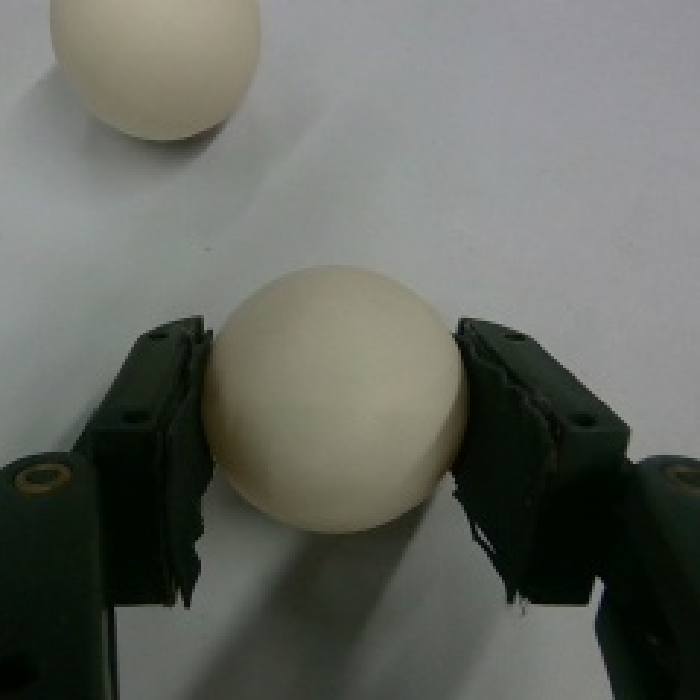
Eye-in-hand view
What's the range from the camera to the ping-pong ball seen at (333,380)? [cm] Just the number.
7.0
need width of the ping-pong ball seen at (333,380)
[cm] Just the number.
3.3
